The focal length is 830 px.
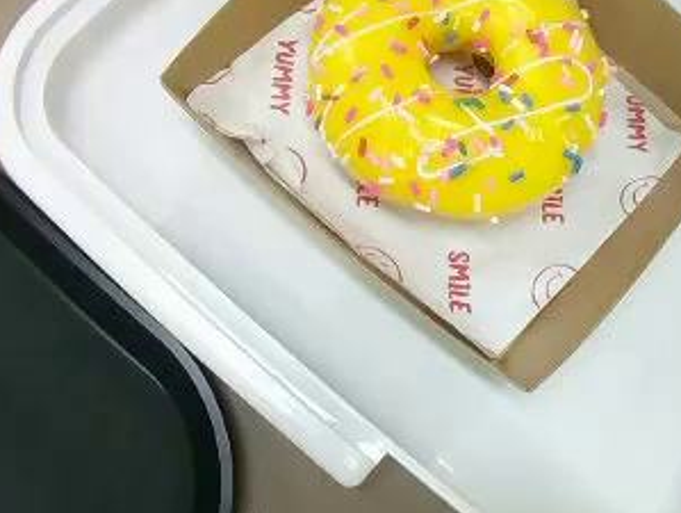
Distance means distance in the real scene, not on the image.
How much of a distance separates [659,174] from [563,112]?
0.05m

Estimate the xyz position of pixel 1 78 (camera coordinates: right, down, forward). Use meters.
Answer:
(-0.110, -0.057, 0.246)

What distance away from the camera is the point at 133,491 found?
0.25 meters

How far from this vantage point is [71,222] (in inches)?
9.42

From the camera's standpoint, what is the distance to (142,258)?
238mm

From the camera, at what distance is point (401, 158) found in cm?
22.7

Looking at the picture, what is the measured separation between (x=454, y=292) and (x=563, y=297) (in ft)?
0.11

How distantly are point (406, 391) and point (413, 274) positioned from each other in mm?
36

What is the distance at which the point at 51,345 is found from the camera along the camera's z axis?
255 millimetres

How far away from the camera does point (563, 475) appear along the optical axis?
9.49 inches

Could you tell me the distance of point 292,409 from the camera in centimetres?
22.8

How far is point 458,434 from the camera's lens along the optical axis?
0.792 ft

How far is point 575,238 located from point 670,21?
0.08 m

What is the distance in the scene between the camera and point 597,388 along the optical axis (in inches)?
9.81

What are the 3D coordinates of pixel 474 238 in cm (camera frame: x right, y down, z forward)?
(4.2, -0.6, 25.7)

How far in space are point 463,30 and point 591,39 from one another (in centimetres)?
4.0

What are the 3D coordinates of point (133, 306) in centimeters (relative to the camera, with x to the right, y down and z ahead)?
(-6.4, 1.5, 24.9)

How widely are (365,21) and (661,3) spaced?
0.313 ft
